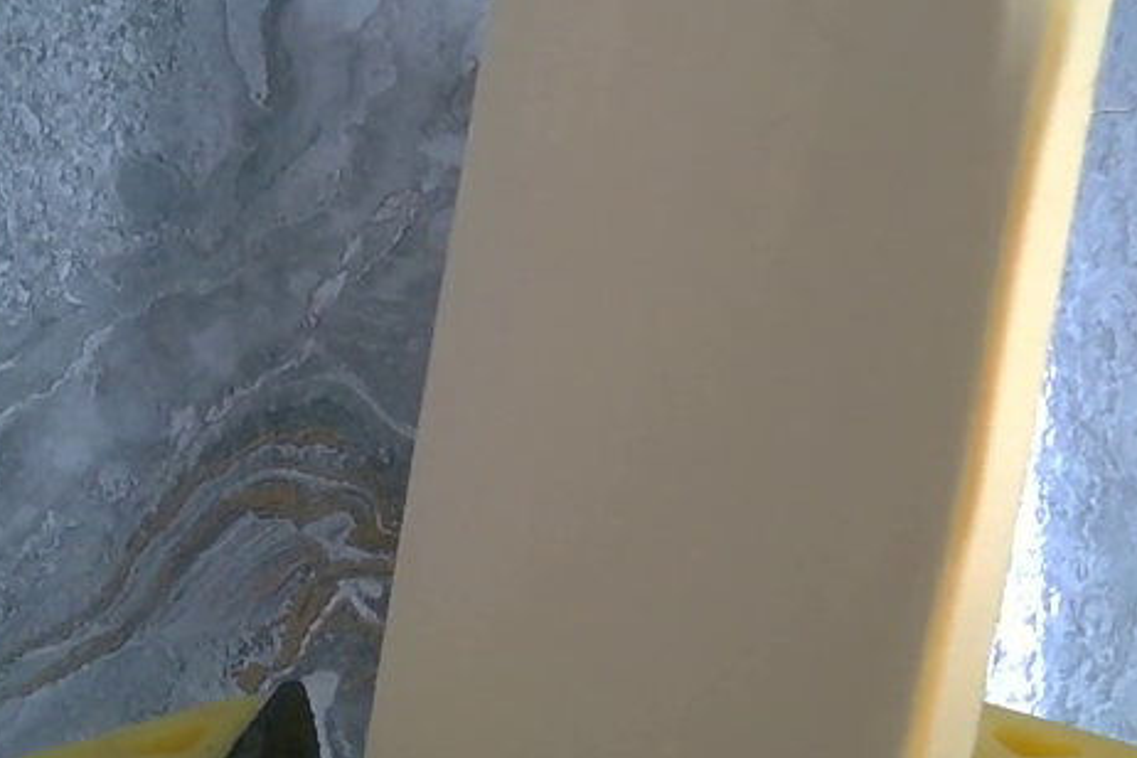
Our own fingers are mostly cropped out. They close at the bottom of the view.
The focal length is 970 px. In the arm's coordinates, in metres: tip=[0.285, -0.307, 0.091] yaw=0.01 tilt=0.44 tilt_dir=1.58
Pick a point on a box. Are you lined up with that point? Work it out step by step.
Box: at (722, 412)
Where the gripper would land: (599, 751)
Gap right in the image ≈ 0.008 m
Gap up in the image ≈ 0.034 m
Image right, in the arm's axes = (cos(yaw), sin(yaw)) = (cos(0.01), sin(0.01)) = (1.000, 0.010)
Image up, in the arm's axes = (-sin(yaw), cos(yaw)) = (-0.010, 1.000)
Move = gap right × image right + gap up × image up = 0.008 × (1.000, 0.010) + 0.034 × (-0.010, 1.000) = (0.008, 0.034) m
Target = tip + move = (0.285, -0.307) + (0.008, 0.034) = (0.293, -0.273) m
Distance to move = √(0.008² + 0.034²) = 0.035 m
Lined up (within 0.02 m)? 0.035 ≥ 0.02, so no
